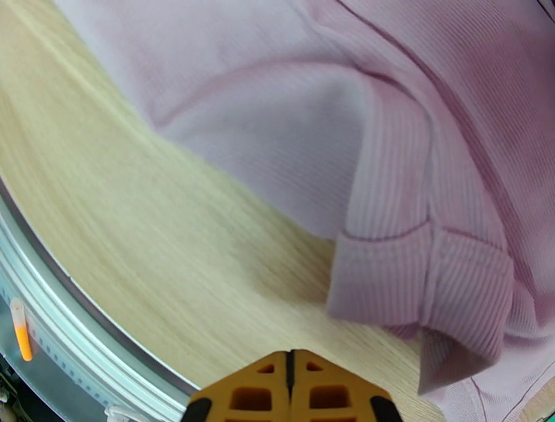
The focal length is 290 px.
Along the viewing direction, how far away is pixel column 78, row 216?

Approximately 10.9 cm.

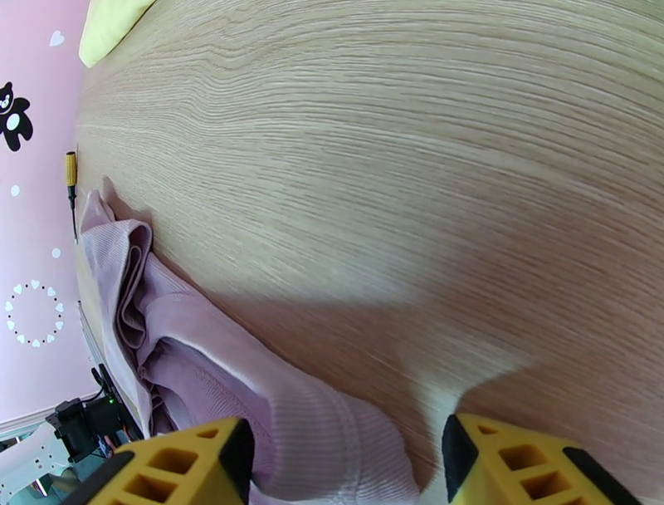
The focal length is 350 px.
Along the viewing direction, how far away is pixel column 536, row 350?

Approximately 7.3 cm.

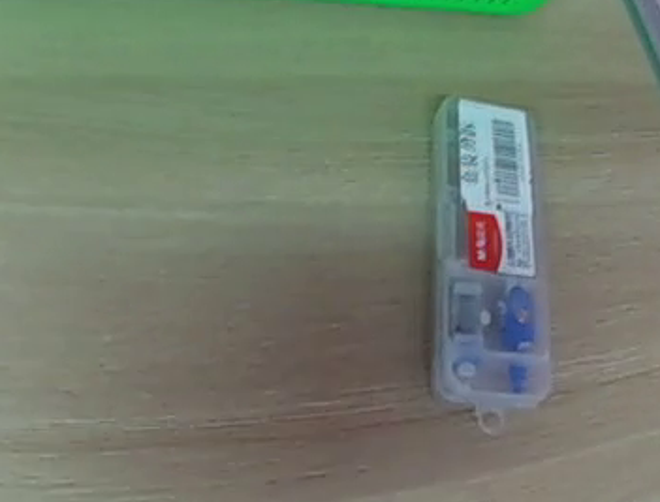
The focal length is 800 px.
Along the viewing direction, how far away is pixel column 181, row 243?

Approximately 28.2 cm.

